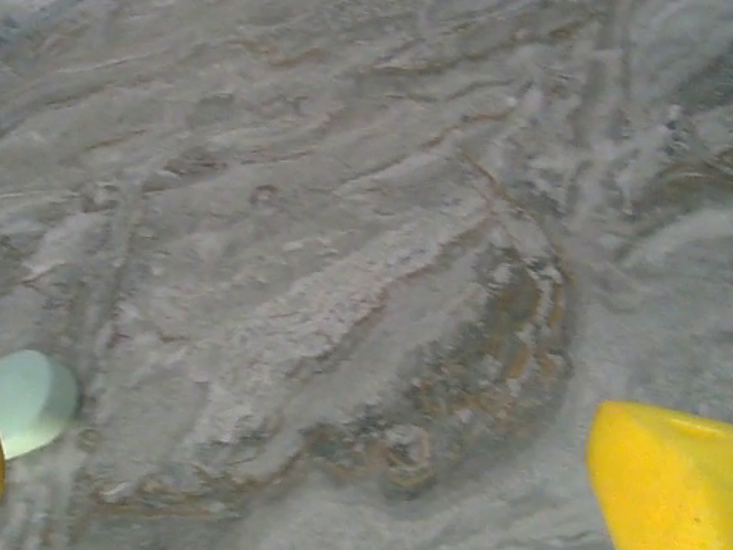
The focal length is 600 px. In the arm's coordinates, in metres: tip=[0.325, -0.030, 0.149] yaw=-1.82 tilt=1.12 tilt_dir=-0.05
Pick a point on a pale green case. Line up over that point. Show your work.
Pale green case: pixel (16, 401)
Where the gripper would land: (449, 543)
Gap right in the image ≈ -0.169 m
Gap up in the image ≈ 0.060 m
Image right, in the arm's axes = (cos(yaw), sin(yaw)) = (cos(-1.82), sin(-1.82)) = (-0.247, -0.969)
Image up, in the arm's axes = (-sin(yaw), cos(yaw)) = (0.969, -0.247)
Move = gap right × image right + gap up × image up = -0.169 × (-0.247, -0.969) + 0.060 × (0.969, -0.247) = (0.100, 0.149) m
Target = tip + move = (0.325, -0.030) + (0.100, 0.149) = (0.425, 0.119) m
Distance to move = √(0.100² + 0.149²) = 0.179 m
Lined up before moving (within 0.02 m)? 0.179 ≥ 0.02, so no
